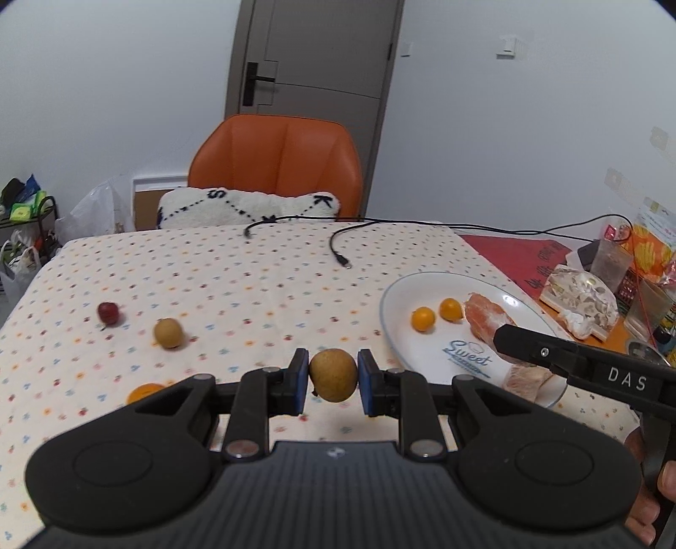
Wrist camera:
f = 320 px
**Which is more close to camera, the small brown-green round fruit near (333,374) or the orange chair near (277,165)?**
small brown-green round fruit

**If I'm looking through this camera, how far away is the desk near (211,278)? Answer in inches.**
13.6

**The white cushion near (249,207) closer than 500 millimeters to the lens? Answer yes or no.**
no

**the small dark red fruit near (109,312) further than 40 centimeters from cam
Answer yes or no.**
no

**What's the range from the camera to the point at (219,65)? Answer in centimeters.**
118.9

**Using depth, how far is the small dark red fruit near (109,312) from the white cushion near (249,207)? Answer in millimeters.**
544

